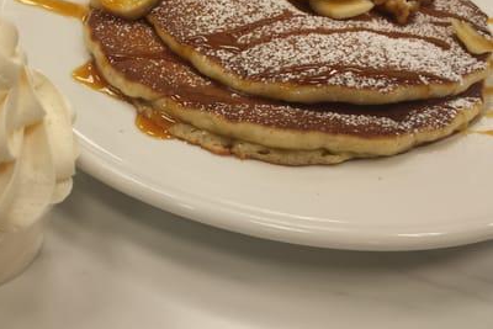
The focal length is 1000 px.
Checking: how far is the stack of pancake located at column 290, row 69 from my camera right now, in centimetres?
40.8 centimetres
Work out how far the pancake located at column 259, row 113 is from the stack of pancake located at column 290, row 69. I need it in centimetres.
2.3 centimetres
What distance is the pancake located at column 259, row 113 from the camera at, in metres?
0.401 metres
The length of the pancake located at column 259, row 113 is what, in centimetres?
14.9 centimetres
